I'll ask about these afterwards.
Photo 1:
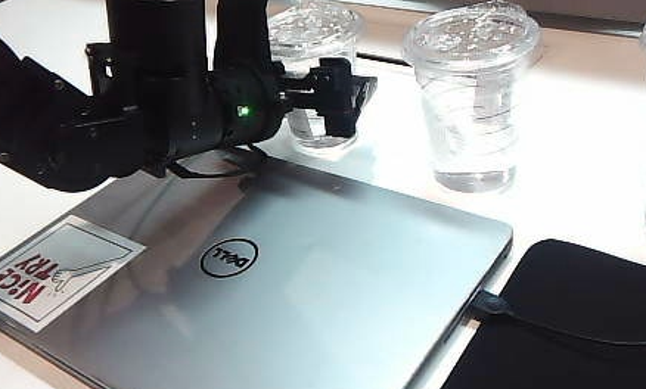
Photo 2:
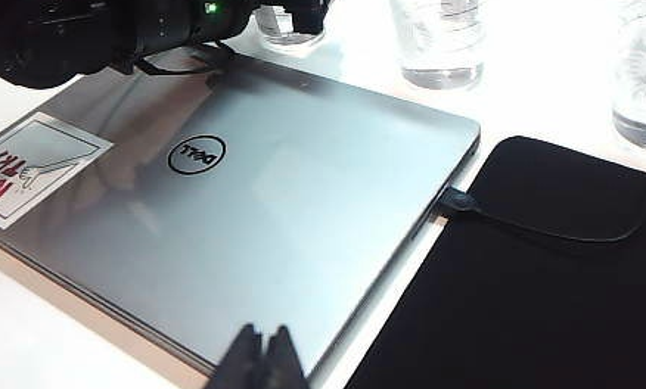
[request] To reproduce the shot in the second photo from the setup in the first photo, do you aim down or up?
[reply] Down
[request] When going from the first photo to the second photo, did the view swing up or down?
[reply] Down
